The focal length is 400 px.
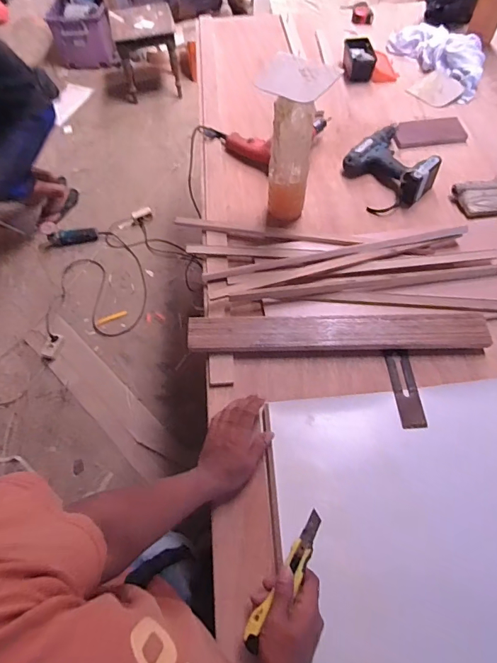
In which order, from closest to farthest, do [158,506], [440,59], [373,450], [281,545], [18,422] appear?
[158,506]
[281,545]
[373,450]
[440,59]
[18,422]

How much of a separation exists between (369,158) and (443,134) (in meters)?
0.292

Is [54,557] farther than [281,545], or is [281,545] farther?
[281,545]

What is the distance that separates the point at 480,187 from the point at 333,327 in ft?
1.745

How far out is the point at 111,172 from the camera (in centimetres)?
228.8

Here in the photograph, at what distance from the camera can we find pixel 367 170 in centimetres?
99.5

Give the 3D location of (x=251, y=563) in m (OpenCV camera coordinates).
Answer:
(0.005, 0.348, 0.607)

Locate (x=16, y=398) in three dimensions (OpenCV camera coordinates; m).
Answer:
(-0.958, 0.276, 1.644)

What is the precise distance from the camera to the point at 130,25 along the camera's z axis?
89.52 inches

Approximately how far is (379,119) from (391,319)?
69.1 cm

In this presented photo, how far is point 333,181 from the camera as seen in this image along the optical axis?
3.333 ft

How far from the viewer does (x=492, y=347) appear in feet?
2.598

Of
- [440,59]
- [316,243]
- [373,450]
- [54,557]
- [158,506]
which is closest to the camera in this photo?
[54,557]

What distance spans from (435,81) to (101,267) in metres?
1.577

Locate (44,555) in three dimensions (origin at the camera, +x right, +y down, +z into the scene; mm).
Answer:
(-142, 156, 279)

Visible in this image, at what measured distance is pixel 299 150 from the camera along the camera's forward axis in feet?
2.538

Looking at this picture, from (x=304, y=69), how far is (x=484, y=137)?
67.6 centimetres

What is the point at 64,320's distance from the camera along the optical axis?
70.63 inches

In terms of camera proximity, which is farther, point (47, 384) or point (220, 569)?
point (47, 384)

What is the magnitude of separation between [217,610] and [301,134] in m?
0.808

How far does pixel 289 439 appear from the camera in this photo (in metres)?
0.683

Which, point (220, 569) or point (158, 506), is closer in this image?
point (158, 506)

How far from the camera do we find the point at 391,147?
41.30 inches
